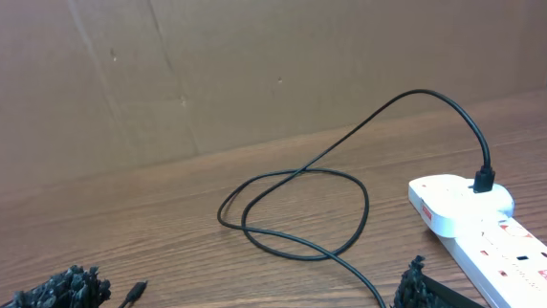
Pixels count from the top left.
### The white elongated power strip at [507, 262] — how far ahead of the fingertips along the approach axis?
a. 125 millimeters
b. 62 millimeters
a. 125 millimeters

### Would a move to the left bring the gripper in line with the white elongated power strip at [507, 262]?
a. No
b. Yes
a. No

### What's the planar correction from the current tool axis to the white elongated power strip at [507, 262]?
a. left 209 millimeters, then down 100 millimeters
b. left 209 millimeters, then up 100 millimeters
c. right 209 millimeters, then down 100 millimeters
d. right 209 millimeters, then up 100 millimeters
c. right 209 millimeters, then down 100 millimeters

